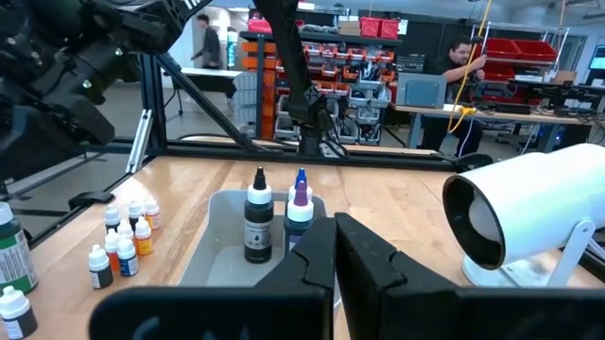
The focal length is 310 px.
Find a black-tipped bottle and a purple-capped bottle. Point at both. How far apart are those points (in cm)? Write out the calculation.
Black-tipped bottle: at (259, 202), depth ≈ 34.7 cm
Purple-capped bottle: at (299, 215), depth ≈ 31.6 cm
Gap in the image plane ≈ 4.6 cm
Depth gap = 34.7 - 31.6 = 3.1 cm
Straight-line distance = √(gap in the image plane² + depth gap²) = √(4.6² + 3.1²) = 5.5 cm
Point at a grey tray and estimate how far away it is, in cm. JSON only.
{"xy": [219, 268], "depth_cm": 36.2}
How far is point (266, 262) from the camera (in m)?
0.378
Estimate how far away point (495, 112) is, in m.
2.255
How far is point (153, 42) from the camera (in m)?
0.384
